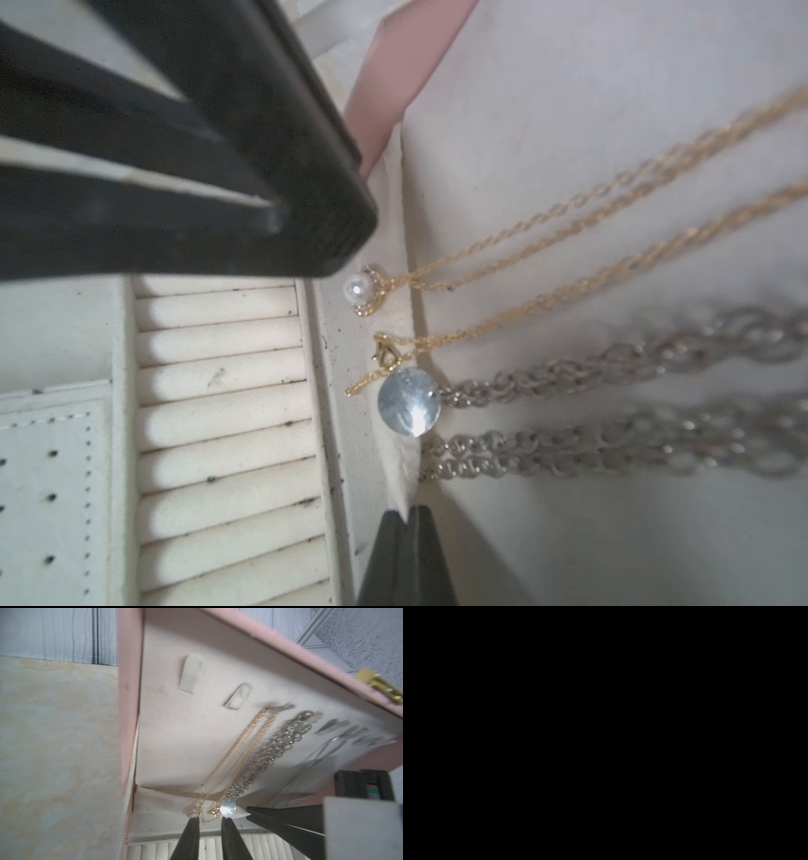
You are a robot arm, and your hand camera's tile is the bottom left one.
From where the picture was taken, the spot at pixel x=229, y=743 is about 10 centimeters away.
Seen from the camera, the spot at pixel x=274, y=728 lies at a depth of 9 centimeters.
The distance from the camera to the spot at pixel x=271, y=727 is 9 centimeters.
From the viewpoint of this photo, the spot at pixel x=181, y=771 is 11 centimeters away.
